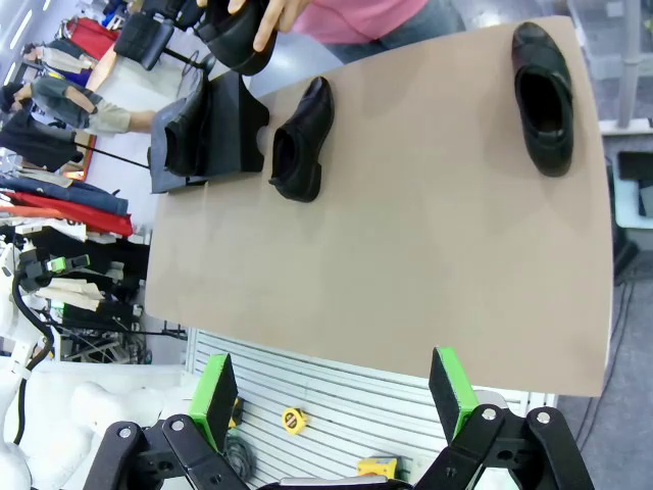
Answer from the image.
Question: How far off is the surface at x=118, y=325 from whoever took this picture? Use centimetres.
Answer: Somewhere near 279.9cm.

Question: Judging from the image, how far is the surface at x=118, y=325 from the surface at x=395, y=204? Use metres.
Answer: Straight line: 2.977m.

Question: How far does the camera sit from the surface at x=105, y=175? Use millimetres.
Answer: Looks like 4560mm.

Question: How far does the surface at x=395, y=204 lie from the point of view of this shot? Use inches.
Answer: About 24.0in from the camera.

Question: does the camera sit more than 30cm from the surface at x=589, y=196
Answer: yes

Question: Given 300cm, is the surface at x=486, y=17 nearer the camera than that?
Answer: yes

